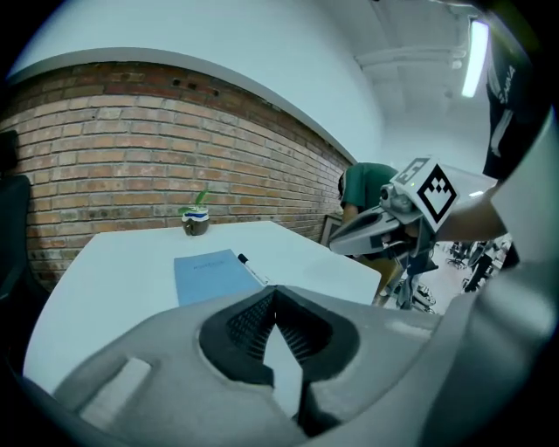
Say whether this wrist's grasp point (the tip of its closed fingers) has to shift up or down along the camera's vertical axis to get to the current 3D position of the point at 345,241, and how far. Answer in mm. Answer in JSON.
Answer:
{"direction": "up", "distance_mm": 25}

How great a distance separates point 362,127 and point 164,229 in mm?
2050

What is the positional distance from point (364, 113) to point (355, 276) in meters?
2.00

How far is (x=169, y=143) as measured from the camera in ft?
1.37

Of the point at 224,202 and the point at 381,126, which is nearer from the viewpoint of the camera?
the point at 224,202

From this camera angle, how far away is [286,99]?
0.56 m

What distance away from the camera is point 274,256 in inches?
15.25

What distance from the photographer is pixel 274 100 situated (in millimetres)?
573

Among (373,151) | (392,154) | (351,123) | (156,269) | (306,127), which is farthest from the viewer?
(392,154)

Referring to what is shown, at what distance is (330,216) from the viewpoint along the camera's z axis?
4.577 feet

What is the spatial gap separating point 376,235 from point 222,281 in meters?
0.28

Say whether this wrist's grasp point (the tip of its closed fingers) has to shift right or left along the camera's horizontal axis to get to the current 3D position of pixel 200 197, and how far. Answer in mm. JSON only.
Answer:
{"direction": "left", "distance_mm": 256}

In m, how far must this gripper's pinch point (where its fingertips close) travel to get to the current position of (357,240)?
0.11

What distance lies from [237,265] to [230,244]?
126 mm

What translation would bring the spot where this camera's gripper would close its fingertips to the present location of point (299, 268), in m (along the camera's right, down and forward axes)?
(0.054, 0.076, 0.234)

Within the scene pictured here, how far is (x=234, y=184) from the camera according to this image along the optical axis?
26.61 inches

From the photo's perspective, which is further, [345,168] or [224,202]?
[345,168]

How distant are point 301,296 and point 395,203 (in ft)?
0.59

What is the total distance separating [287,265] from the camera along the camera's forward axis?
34.9 cm

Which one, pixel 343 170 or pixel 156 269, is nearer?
pixel 156 269

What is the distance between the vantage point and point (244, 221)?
2.560 feet

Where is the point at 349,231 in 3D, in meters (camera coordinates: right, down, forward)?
(0.110, 0.016, 0.182)

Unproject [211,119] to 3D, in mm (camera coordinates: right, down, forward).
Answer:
(-304, -481, 494)

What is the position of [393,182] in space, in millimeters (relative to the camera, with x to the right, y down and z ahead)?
(178, -60, 158)

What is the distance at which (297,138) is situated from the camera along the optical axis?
2.794ft

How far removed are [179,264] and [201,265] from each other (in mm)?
52

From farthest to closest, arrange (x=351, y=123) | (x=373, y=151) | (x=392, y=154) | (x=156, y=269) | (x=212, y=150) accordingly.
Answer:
(x=392, y=154) → (x=373, y=151) → (x=351, y=123) → (x=212, y=150) → (x=156, y=269)
